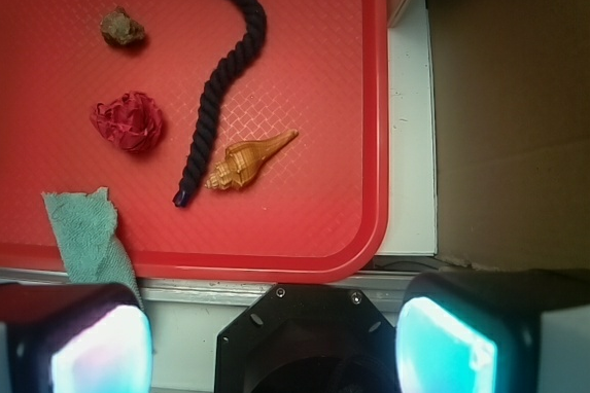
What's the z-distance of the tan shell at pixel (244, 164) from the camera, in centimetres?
About 26.3 centimetres

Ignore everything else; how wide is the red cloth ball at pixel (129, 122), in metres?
About 0.049 metres

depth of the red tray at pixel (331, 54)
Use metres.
About 0.298 metres

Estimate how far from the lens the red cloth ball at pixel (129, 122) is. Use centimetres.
About 26.1 centimetres

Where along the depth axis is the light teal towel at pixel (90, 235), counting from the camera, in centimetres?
About 27.6 centimetres

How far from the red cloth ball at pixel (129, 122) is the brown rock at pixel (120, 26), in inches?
About 3.4 inches

